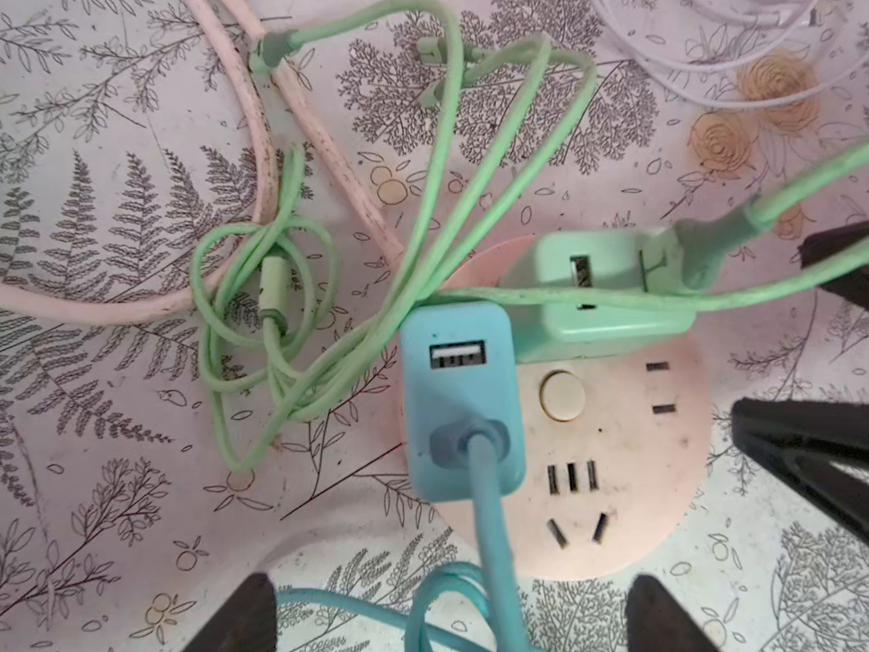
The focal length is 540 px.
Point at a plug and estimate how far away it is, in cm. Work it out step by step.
Position in the image: (457, 341)
Opposite edges: (404, 406), (518, 397)
Span in the image = √((518 − 404)² + (406 − 397)²) = 114 px
Real span ≈ 2.5 cm
Depth = focal length × real span ÷ span in the image = 540 × 2.5 ÷ 114 = 11.8 cm
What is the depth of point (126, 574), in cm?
16.8
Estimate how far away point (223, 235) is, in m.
0.186
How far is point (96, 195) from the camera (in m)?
0.190
